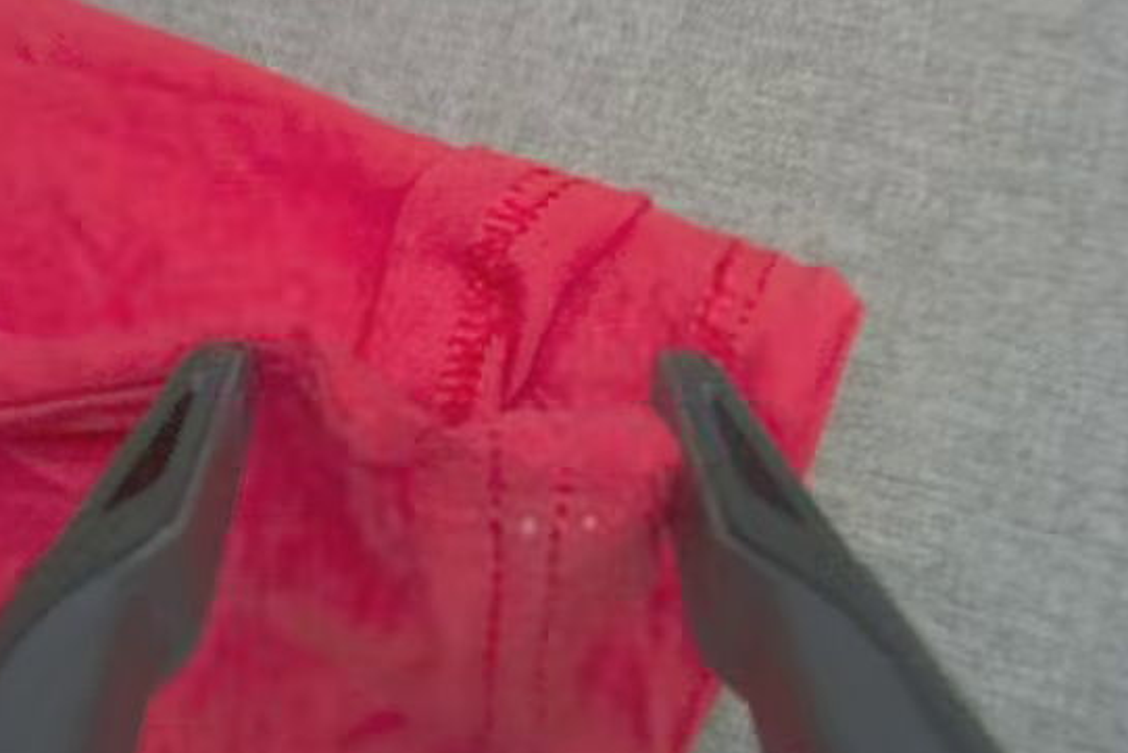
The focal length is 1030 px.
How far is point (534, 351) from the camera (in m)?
0.131
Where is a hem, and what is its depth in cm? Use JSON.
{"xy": [543, 243], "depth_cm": 13.2}
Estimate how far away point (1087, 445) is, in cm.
13.4
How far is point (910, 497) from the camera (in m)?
0.135
